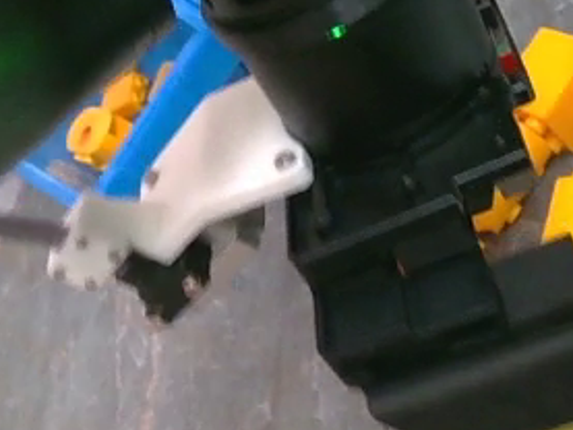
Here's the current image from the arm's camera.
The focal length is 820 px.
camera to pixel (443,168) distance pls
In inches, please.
It's about 7.4 in away.

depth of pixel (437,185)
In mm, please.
Approximately 187 mm.

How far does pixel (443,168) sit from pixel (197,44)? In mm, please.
Roughly 363 mm.

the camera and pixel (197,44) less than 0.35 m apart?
No

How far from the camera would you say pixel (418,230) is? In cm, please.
Close to 18.5 cm.

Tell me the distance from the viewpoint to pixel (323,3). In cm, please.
Roughly 17.1 cm.

